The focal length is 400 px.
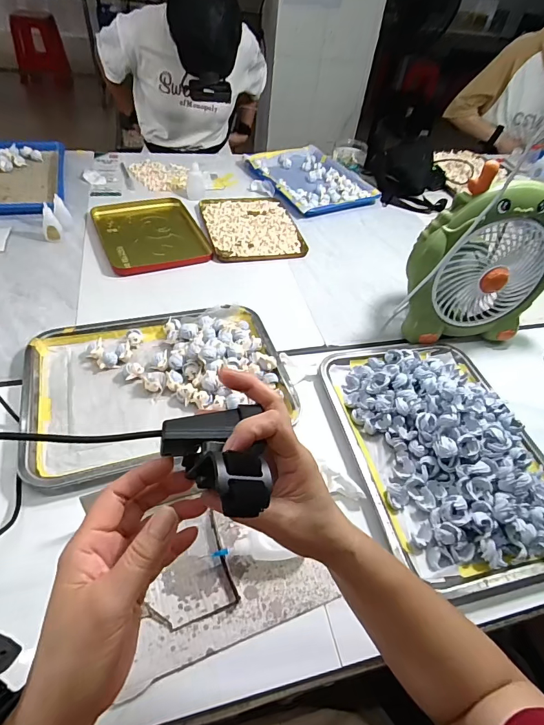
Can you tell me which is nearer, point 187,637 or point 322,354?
point 187,637

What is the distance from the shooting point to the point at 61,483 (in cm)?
44.8

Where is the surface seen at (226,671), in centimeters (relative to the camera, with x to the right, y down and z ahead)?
(-4.1, 28.1, 36.2)

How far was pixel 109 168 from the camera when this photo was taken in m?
1.026

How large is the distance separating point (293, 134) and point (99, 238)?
5.582ft

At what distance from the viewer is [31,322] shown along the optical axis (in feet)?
2.069

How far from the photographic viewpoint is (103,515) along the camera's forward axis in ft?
0.796

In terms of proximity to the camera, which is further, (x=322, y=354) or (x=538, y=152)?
(x=538, y=152)

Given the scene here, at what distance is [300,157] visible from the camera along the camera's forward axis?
1140mm

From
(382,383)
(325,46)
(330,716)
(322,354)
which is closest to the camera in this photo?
(330,716)

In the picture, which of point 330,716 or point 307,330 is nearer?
point 330,716

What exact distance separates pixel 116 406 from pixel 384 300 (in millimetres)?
503

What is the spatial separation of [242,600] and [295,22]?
2387 mm

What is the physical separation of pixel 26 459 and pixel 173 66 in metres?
1.186

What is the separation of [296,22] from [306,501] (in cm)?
235.8

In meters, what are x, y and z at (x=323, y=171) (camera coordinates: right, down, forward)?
(0.141, -0.524, 1.091)

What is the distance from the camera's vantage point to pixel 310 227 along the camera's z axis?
0.904 m

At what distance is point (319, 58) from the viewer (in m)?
1.969

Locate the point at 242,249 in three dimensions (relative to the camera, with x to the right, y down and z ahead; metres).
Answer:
(-0.061, -0.234, 0.821)

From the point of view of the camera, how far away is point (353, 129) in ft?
6.990

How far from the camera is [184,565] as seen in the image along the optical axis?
0.409m

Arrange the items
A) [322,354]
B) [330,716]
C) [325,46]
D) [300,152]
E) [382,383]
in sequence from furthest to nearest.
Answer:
[325,46]
[300,152]
[322,354]
[382,383]
[330,716]

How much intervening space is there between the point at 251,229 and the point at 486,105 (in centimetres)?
114.4
